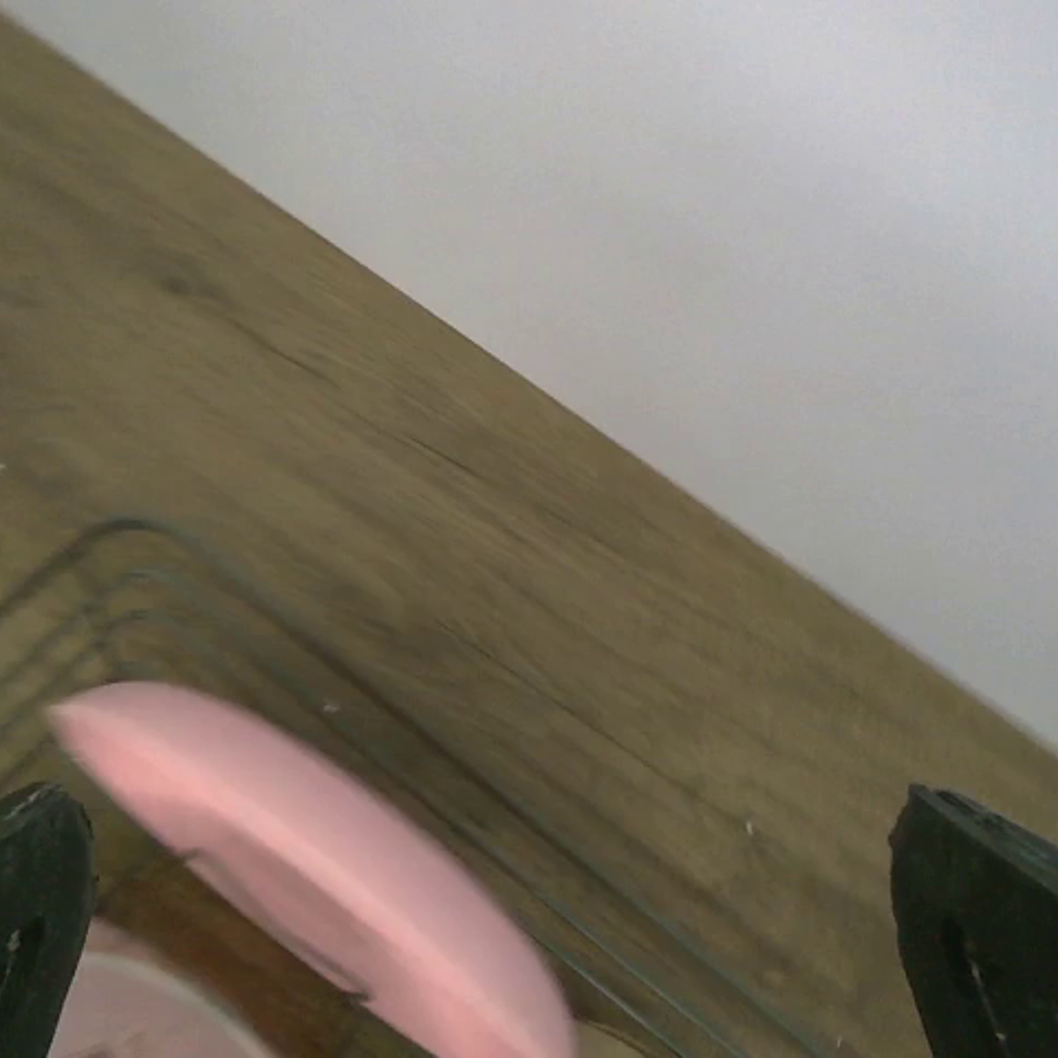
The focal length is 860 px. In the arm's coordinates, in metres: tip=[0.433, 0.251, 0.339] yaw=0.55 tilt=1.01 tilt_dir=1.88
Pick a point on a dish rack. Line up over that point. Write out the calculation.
Dish rack: pixel (133, 600)
Spot straight below the gripper: (220, 968)
Gap right in the image ~ -0.064 m
Gap up in the image ~ 0.152 m
Image right, in the arm's axes = (cos(yaw), sin(yaw)) = (cos(0.55), sin(0.55)) = (0.853, 0.523)
Image up, in the arm's axes = (-sin(yaw), cos(yaw)) = (-0.523, 0.853)
Move = gap right * image right + gap up * image up = -0.064 * (0.853, 0.523) + 0.152 * (-0.523, 0.853) = (-0.134, 0.096) m
New position = tip + move = (0.433, 0.251) + (-0.134, 0.096) = (0.299, 0.347) m
Length of the move = sqrt((-0.134)**2 + 0.096**2) = 0.165 m
Lined up to begin with (within 0.02 m)? 0.165 >= 0.02, so no
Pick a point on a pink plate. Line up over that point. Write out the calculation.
Pink plate: pixel (294, 843)
Spot straight below the gripper: (220, 968)
Gap right in the image ~ -0.005 m, ignoring height (the point only appears right of the landing spot because of the viewpoint)
Gap up in the image ~ 0.017 m
Image right, in the arm's axes = (cos(yaw), sin(yaw)) = (cos(0.55), sin(0.55)) = (0.853, 0.523)
Image up, in the arm's axes = (-sin(yaw), cos(yaw)) = (-0.523, 0.853)
Move = gap right * image right + gap up * image up = -0.005 * (0.853, 0.523) + 0.017 * (-0.523, 0.853) = (-0.013, 0.012) m
New position = tip + move = (0.433, 0.251) + (-0.013, 0.012) = (0.420, 0.263) m
Length of the move = sqrt((-0.013)**2 + 0.012**2) = 0.018 m
Lined up to begin with (within 0.02 m)? 0.018 < 0.02, so yes
